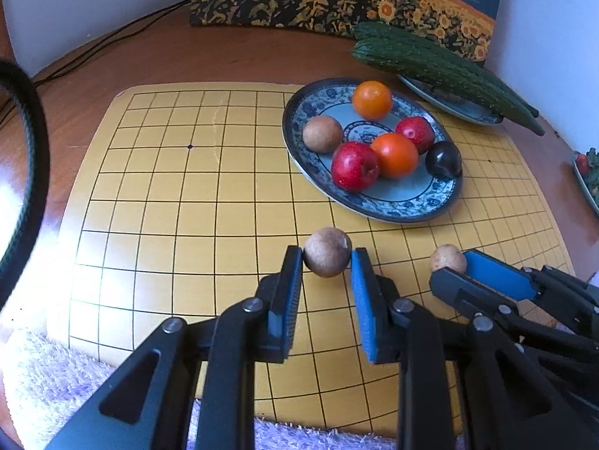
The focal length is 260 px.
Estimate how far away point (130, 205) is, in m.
0.133
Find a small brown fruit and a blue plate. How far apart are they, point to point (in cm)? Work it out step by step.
Small brown fruit: at (329, 247), depth ~ 11.5 cm
Blue plate: at (415, 198), depth ~ 18.2 cm
Gap in the image plane ~ 6.6 cm
Depth gap = 18.2 - 11.5 = 6.7 cm
Total distance = sqrt(gap in the image plane**2 + depth gap**2) = sqrt(6.6**2 + 6.7**2) = 9.4 cm
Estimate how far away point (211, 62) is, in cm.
24.1
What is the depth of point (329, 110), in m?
0.216
